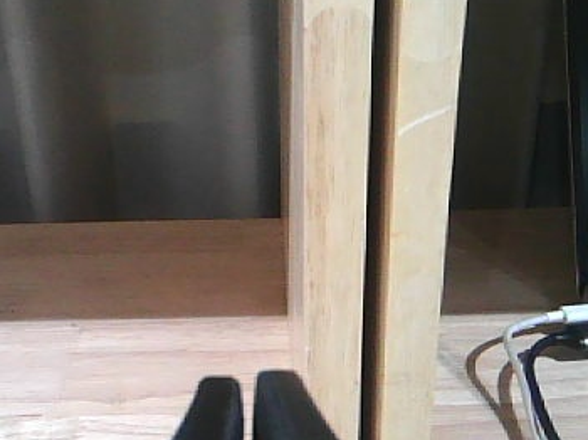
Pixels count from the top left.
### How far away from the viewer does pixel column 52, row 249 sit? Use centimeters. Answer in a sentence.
Pixel column 52, row 249 has a depth from the camera of 52.7 cm.

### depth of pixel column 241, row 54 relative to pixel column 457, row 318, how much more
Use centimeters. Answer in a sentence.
The depth gap between pixel column 457, row 318 and the farther pixel column 241, row 54 is 14.0 cm.

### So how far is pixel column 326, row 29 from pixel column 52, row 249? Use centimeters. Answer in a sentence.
Measured point to point, pixel column 326, row 29 and pixel column 52, row 249 are 36.0 cm apart.

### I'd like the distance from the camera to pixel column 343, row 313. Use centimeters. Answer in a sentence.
Pixel column 343, row 313 lies at roughly 24.9 cm from the camera.

